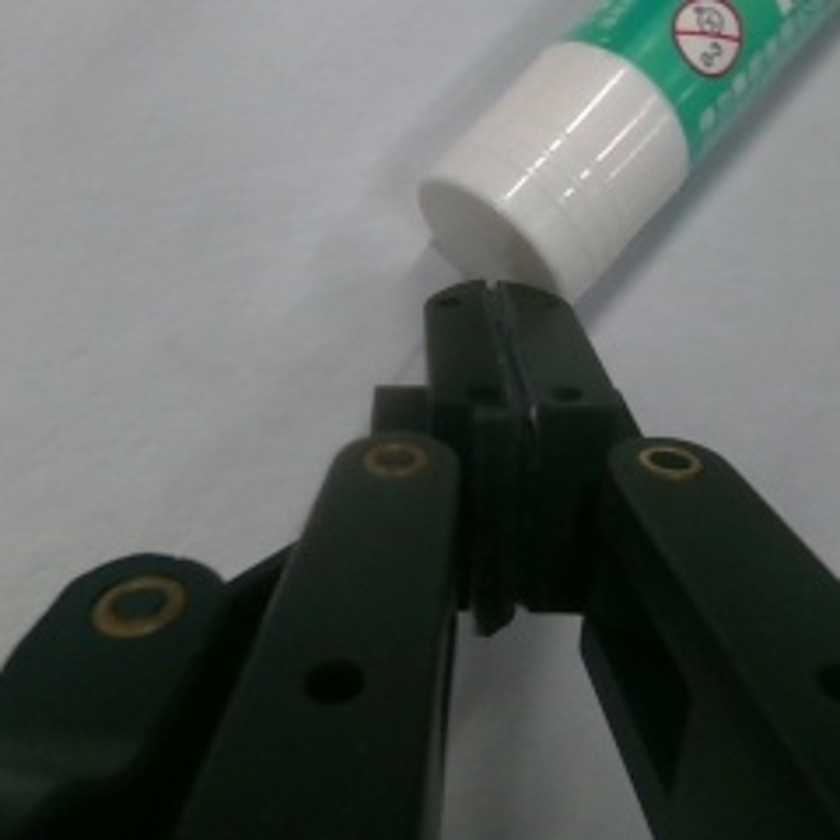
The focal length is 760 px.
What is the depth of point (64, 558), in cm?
10.3
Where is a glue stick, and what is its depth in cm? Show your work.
Location: (568, 166)
Endpoints: (550, 48), (689, 171)
Size in the image = √((689 − 550)² + (171 − 48)²) = 186 px
Physical size ≈ 2.5 cm
Depth = focal length × physical size ÷ size in the image = 760 × 2.5 ÷ 186 = 10.2 cm
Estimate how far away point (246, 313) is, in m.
0.110
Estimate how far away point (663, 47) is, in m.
0.100
